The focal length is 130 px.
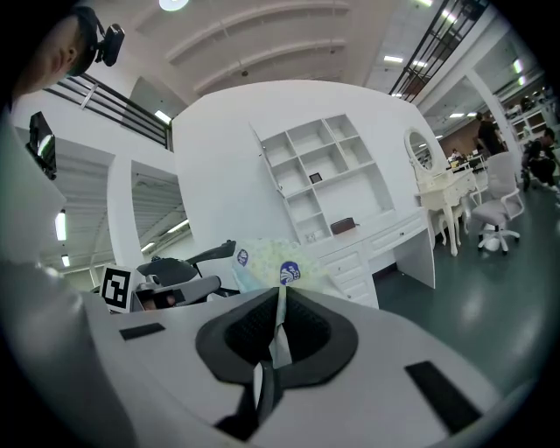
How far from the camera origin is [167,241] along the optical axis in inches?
134.50

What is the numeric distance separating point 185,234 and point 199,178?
229.4cm

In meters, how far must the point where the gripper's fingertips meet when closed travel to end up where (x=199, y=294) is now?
0.144

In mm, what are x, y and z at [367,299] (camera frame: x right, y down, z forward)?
(624, 555, 777)

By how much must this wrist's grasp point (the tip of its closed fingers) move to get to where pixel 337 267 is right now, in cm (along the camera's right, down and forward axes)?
(37.7, 23.7, 69.6)

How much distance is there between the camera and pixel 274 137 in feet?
4.054

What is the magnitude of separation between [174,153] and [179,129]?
18.12 inches

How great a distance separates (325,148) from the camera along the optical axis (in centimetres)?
119.5

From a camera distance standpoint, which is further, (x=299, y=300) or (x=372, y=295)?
(x=372, y=295)

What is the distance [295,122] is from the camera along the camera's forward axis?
1.375 m

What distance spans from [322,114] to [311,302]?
6.355 feet

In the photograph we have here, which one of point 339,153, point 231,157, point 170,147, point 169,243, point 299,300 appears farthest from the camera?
point 169,243

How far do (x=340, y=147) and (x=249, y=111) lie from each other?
4.300ft

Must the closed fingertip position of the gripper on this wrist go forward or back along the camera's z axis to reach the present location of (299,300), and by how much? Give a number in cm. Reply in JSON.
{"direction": "back", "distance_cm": 2.1}

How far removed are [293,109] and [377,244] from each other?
5.768ft

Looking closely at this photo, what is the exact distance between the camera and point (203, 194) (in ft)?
5.274

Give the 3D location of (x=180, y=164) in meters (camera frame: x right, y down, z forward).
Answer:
(-1.546, -0.899, 1.659)

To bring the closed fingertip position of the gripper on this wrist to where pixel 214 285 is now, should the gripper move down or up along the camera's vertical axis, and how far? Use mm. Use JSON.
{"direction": "down", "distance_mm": 51}

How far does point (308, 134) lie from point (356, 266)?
1.425 m

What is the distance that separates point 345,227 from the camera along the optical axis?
1.194 m

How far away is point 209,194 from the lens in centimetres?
159.2

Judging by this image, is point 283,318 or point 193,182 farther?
point 193,182

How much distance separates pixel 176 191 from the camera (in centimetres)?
210.6

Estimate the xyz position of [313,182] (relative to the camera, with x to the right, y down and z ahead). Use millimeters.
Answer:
(361, -445, 1389)

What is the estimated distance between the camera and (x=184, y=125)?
5.379 ft

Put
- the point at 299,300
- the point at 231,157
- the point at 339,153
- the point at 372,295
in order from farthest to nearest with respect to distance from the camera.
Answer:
the point at 231,157 > the point at 339,153 > the point at 372,295 > the point at 299,300

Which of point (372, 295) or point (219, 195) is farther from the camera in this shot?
point (219, 195)
